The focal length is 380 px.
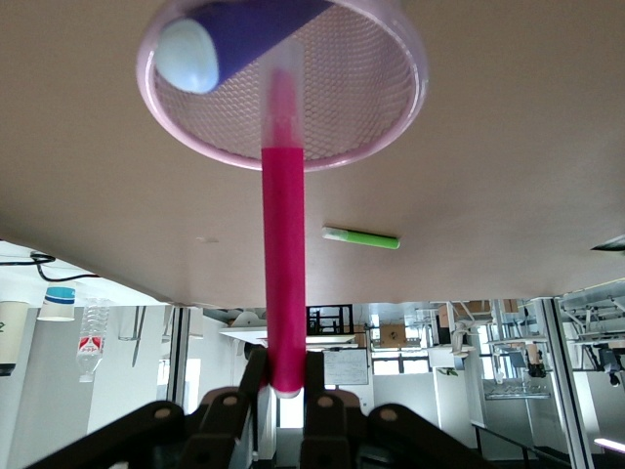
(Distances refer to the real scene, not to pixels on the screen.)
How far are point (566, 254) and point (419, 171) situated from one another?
48.8 centimetres

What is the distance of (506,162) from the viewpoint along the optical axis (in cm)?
35.7

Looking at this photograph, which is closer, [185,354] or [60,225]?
[60,225]

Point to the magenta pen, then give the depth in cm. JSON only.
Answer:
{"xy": [284, 245], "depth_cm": 13.2}

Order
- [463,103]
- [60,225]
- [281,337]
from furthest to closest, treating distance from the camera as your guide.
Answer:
[60,225]
[463,103]
[281,337]

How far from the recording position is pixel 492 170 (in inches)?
14.64

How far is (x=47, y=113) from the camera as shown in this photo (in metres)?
0.27

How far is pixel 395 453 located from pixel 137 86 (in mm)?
258

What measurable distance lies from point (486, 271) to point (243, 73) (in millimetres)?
794

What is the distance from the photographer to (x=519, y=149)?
33.6 centimetres

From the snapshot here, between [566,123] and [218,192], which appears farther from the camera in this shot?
[218,192]

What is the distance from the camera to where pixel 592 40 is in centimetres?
22.2

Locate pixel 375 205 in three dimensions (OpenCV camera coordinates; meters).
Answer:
(0.072, -0.036, 0.452)

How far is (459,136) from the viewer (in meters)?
0.31

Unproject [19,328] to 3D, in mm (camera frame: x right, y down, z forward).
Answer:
(-855, 268, 1081)

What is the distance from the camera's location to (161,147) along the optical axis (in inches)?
12.60

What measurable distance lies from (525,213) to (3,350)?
4.278ft

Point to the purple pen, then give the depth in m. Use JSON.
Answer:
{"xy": [226, 40], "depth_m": 0.091}

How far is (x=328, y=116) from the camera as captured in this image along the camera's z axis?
15.0cm

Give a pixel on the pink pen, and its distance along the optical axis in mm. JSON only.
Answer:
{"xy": [284, 265], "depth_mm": 133}
